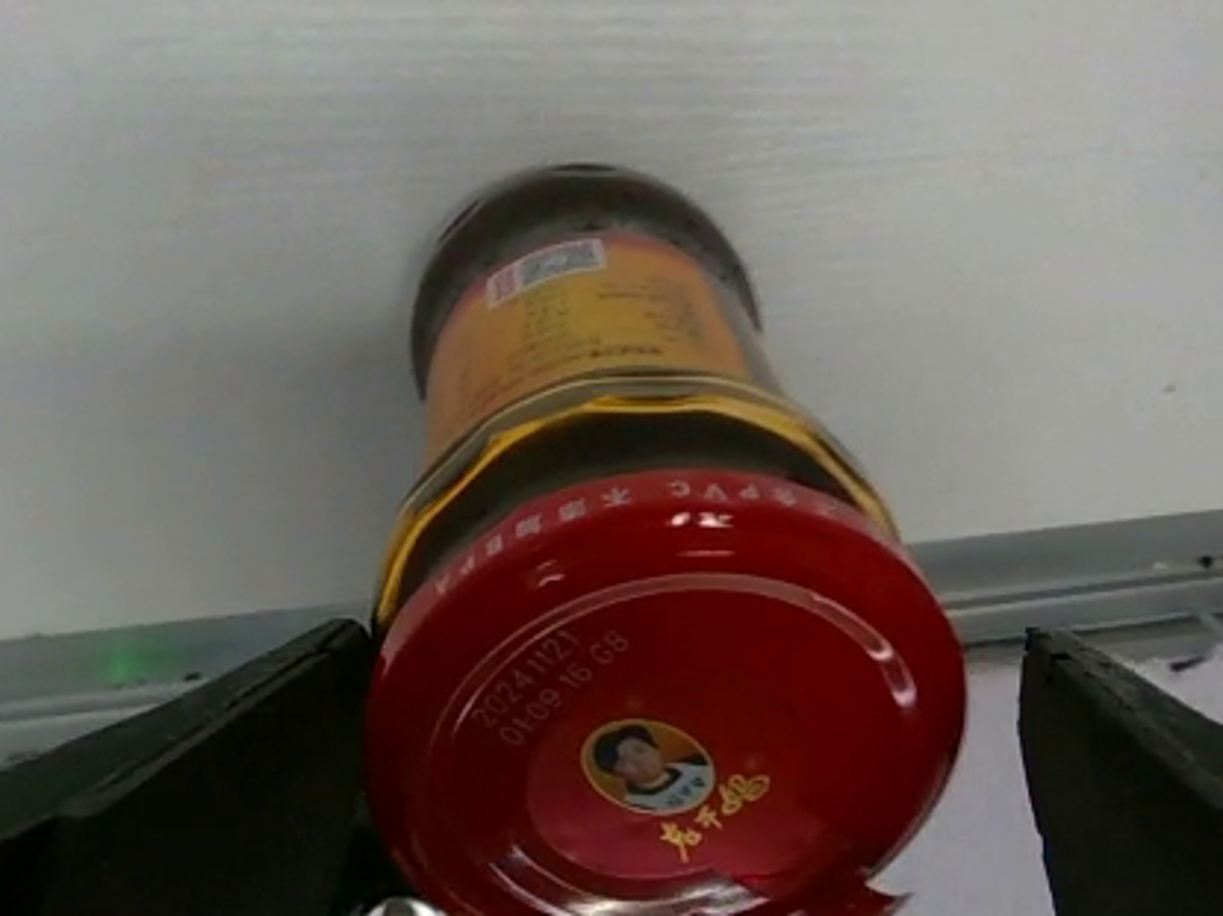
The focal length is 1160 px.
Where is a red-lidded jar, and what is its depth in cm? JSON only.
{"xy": [670, 693], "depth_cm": 11.6}
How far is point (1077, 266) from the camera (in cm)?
25.1
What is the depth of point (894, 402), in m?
0.260
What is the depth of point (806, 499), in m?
0.114
